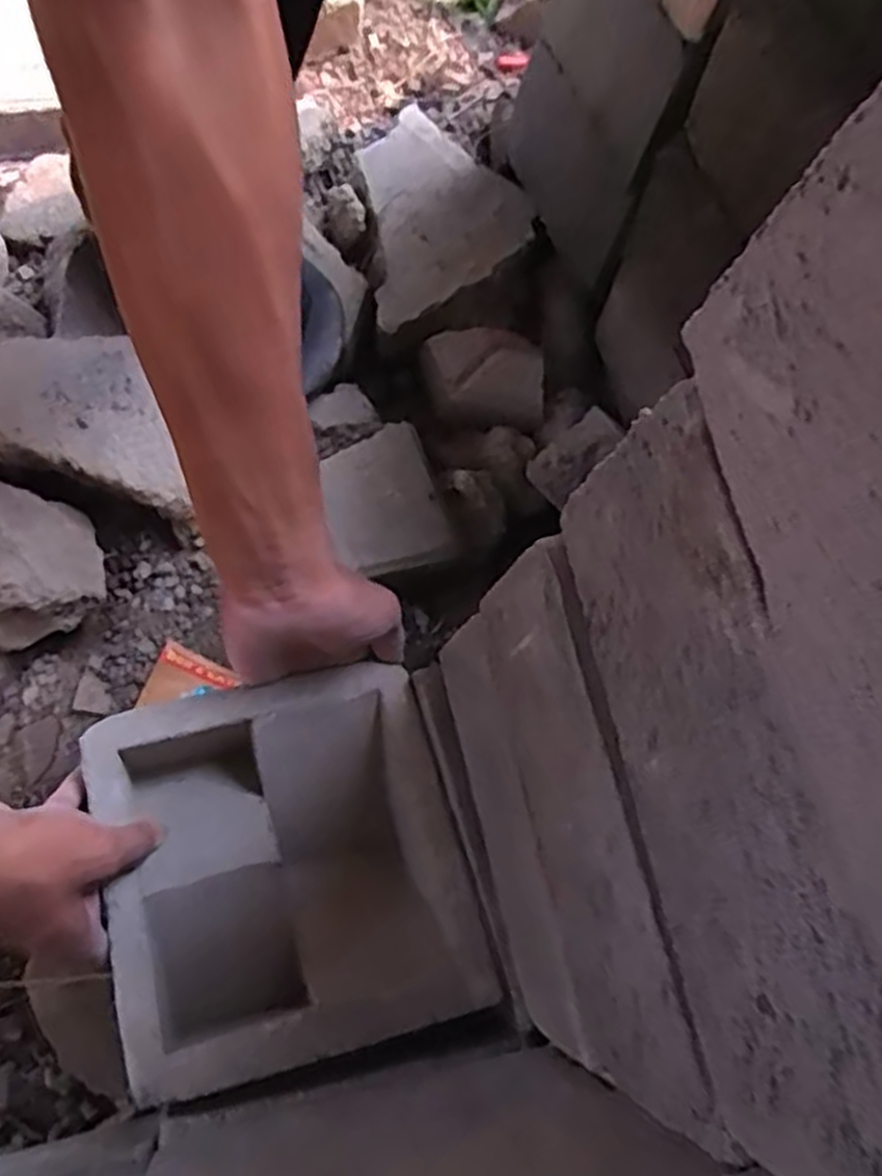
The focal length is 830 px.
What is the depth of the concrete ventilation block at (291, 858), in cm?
47.8
